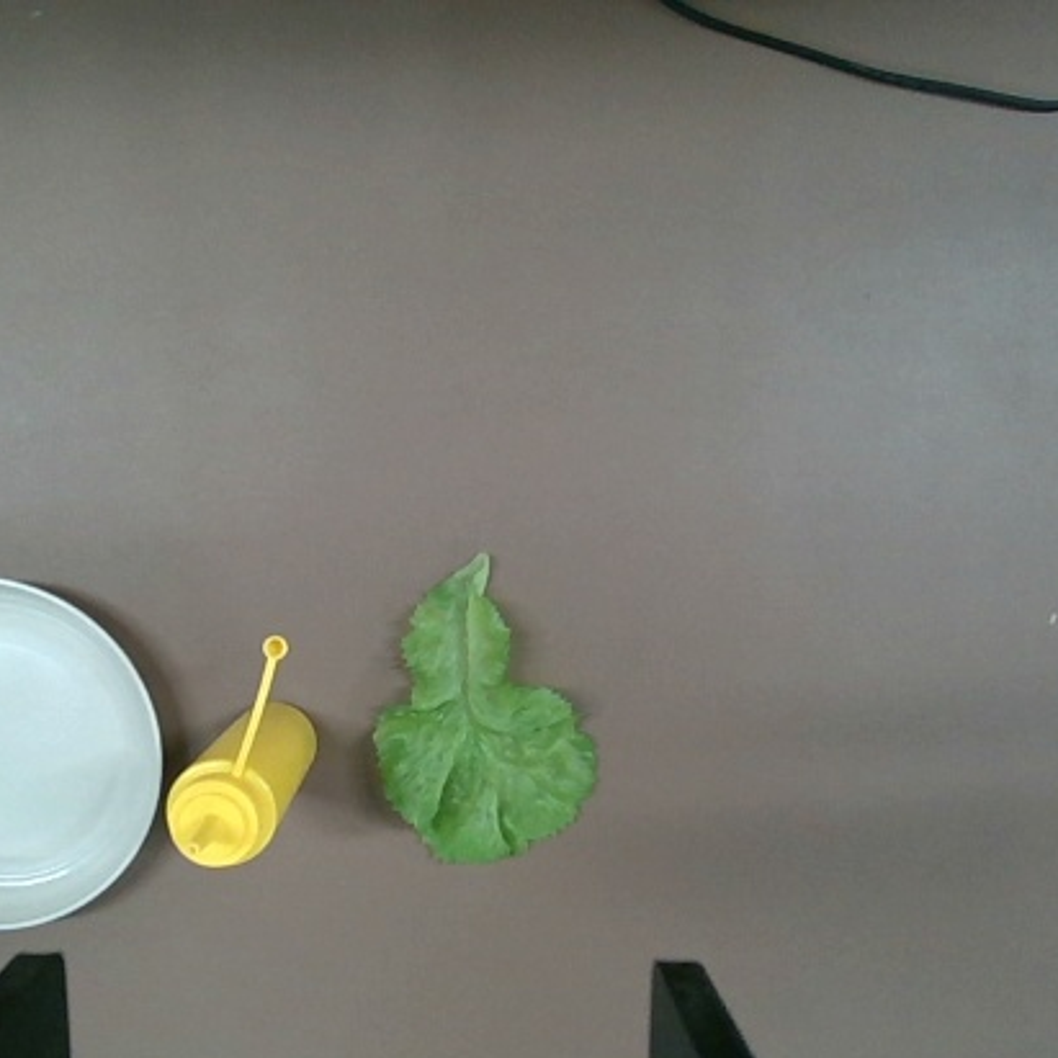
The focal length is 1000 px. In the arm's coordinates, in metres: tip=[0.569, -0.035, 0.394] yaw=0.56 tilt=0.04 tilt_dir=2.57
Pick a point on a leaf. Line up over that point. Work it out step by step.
Leaf: at (487, 758)
Where the gripper would land: (419, 675)
Offset right in the image ≈ 0.036 m
Offset up in the image ≈ -0.046 m
Image right, in the arm's axes = (cos(yaw), sin(yaw)) = (cos(0.56), sin(0.56)) = (0.847, 0.531)
Image up, in the arm's axes = (-sin(yaw), cos(yaw)) = (-0.531, 0.847)
Move = offset right × image right + offset up × image up = 0.036 × (0.847, 0.531) + (-0.046) × (-0.531, 0.847) = (0.055, -0.020) m
Goal = tip + move = (0.569, -0.035) + (0.055, -0.020) = (0.624, -0.055) m
Distance to move = √(0.055² + (-0.020)²) = 0.059 m
Lined up to begin with (within 0.02 m)? 0.059 ≥ 0.02, so no
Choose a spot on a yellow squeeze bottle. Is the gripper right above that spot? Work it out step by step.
Yellow squeeze bottle: at (230, 799)
Where the gripper would land: (419, 675)
Offset right in the image ≈ -0.076 m
Offset up in the image ≈ -0.033 m
Image right, in the arm's axes = (cos(yaw), sin(yaw)) = (cos(0.56), sin(0.56)) = (0.847, 0.531)
Image up, in the arm's axes = (-sin(yaw), cos(yaw)) = (-0.531, 0.847)
Move = offset right × image right + offset up × image up = -0.076 × (0.847, 0.531) + (-0.033) × (-0.531, 0.847) = (-0.047, -0.068) m
Goal = tip + move = (0.569, -0.035) + (-0.047, -0.068) = (0.522, -0.103) m
Distance to move = √((-0.047)² + (-0.068)²) = 0.083 m
Lined up (within 0.02 m)? 0.083 ≥ 0.02, so no
